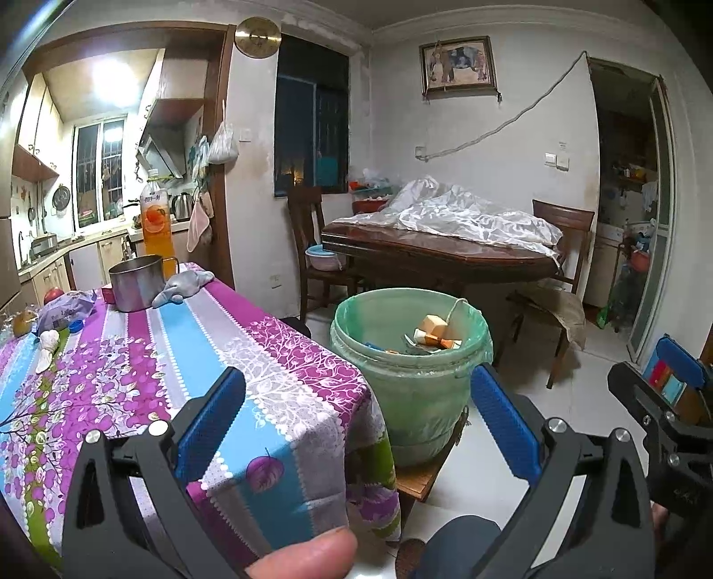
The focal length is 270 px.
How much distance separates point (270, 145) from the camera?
151.2cm

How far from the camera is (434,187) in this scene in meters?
1.768

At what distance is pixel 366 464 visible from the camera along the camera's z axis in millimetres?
321

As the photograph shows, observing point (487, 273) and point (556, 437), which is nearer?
point (556, 437)

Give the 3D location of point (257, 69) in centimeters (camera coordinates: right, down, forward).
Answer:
(-65.6, -144.1, 121.3)

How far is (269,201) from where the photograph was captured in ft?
5.366

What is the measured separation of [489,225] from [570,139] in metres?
1.017

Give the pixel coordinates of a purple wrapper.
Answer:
[66, 309]

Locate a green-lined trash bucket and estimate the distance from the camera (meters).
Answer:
(414, 378), 0.323 meters

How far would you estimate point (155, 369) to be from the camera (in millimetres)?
267

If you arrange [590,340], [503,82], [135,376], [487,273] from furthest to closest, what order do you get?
[590,340] > [503,82] > [487,273] > [135,376]

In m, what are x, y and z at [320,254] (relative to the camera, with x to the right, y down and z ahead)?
(-0.231, -0.233, 1.604)

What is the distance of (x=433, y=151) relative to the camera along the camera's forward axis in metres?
1.836

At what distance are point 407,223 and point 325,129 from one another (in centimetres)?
140.0

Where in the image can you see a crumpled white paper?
[46,346]

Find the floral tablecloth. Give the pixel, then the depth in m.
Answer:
[147,370], 0.262 m

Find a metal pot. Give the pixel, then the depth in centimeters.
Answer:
(136,283), 40.5 centimeters

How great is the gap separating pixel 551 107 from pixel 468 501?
7.202ft

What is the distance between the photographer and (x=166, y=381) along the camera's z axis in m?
0.249

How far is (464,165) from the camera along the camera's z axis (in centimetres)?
171.0

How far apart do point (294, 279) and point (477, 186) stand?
58.20 inches

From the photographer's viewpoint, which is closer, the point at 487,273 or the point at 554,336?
the point at 487,273
